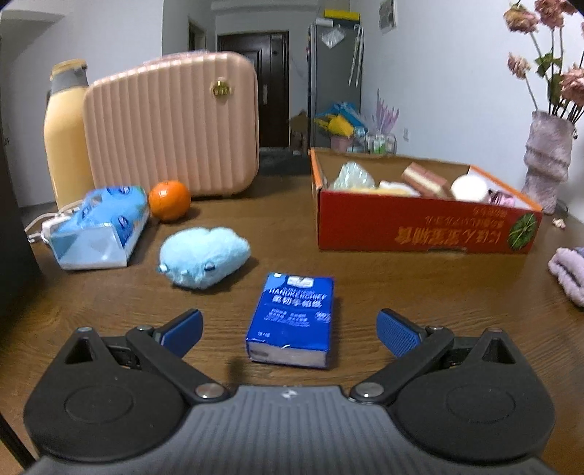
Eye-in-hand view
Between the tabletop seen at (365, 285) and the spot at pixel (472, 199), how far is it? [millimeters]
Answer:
That's roughly 220 mm.
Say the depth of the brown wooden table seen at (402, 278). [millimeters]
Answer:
Depth: 252 mm.
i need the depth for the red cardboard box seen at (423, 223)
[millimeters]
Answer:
About 270 mm from the camera.
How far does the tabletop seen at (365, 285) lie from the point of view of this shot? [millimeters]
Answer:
Approximately 245 mm.
